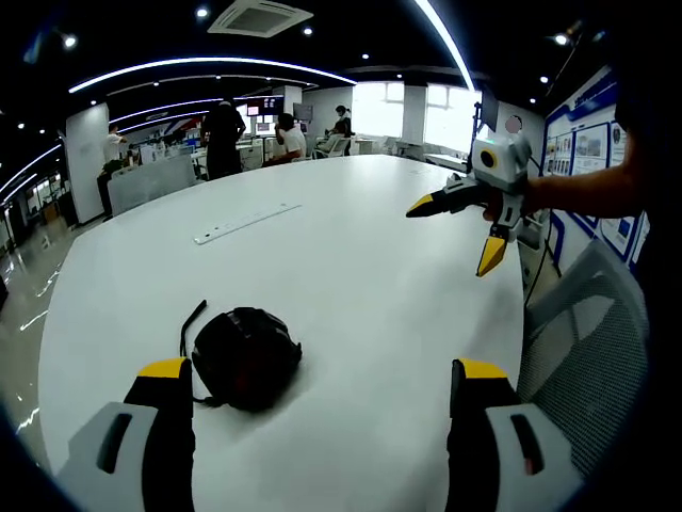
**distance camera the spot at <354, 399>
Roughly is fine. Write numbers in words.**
One hundred eighty-eight millimetres.

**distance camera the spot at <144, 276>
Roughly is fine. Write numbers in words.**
Three hundred twenty-eight millimetres.

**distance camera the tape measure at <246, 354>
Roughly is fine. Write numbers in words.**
One hundred forty-nine millimetres.

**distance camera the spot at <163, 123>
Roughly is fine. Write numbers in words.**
Four thousand two hundred eighty-four millimetres.

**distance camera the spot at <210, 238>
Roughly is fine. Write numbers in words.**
Four hundred fifty-one millimetres.

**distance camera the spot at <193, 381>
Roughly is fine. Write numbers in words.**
One hundred eighty-seven millimetres.

